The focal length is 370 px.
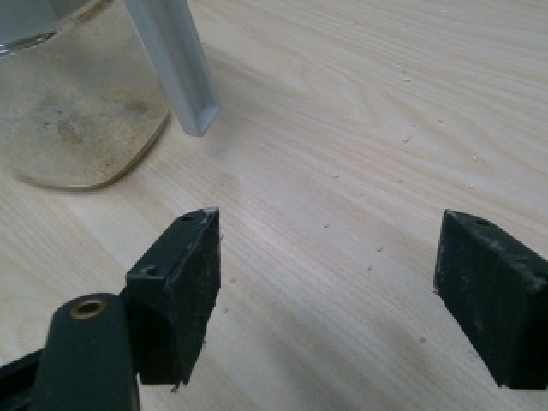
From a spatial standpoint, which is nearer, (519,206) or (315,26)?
(519,206)

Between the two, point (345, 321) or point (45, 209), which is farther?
point (45, 209)

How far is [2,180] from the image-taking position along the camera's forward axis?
17.8cm

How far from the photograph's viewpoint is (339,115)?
0.185 metres

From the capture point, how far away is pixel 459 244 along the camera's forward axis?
0.274 feet

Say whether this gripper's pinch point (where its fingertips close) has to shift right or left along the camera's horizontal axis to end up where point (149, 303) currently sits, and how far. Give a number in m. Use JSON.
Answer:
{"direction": "left", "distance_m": 0.036}

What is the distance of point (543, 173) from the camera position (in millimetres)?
149

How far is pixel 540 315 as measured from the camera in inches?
2.41

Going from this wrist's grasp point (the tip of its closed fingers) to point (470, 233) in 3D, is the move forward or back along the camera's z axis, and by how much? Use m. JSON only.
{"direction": "back", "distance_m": 0.033}

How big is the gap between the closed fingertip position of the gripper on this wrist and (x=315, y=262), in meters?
0.027

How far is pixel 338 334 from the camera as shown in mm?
118

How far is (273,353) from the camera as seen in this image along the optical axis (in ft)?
0.384

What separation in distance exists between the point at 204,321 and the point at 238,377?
0.039 meters

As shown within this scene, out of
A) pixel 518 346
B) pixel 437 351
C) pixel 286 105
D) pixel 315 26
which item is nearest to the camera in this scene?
pixel 518 346

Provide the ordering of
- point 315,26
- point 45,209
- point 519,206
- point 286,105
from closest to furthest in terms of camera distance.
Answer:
point 519,206
point 45,209
point 286,105
point 315,26

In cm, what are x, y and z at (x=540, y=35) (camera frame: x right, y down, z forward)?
(16.1, -10.3, 21.5)

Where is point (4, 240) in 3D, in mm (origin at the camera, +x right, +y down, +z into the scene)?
(-109, 14, 156)

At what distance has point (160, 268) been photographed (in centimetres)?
6.8

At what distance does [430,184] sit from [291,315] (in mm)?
80

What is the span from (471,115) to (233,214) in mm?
124

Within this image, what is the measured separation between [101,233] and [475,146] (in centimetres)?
16.5

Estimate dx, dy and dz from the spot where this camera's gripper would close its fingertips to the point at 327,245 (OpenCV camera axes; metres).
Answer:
(0.006, 0.009, 0.028)

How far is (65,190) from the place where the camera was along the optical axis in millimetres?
170

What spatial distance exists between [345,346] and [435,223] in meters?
0.060

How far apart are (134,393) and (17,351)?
10.5 cm

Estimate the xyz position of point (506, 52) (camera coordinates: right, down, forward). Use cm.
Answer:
(13.4, -8.9, 20.7)

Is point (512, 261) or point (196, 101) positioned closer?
point (512, 261)
